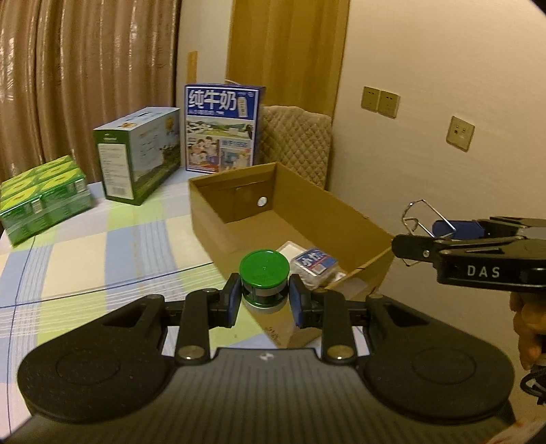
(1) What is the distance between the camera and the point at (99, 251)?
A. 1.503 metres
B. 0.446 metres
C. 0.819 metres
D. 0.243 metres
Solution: B
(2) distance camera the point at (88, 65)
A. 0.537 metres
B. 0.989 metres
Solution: B
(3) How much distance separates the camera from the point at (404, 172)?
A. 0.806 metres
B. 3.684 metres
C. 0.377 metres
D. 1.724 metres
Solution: A
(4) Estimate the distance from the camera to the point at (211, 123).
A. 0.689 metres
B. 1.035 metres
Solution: A
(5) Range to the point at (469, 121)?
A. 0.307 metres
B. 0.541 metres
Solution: B
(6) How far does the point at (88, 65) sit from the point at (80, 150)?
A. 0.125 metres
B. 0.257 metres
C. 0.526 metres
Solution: C
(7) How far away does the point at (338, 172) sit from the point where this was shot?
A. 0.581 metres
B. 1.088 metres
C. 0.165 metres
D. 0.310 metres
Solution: B
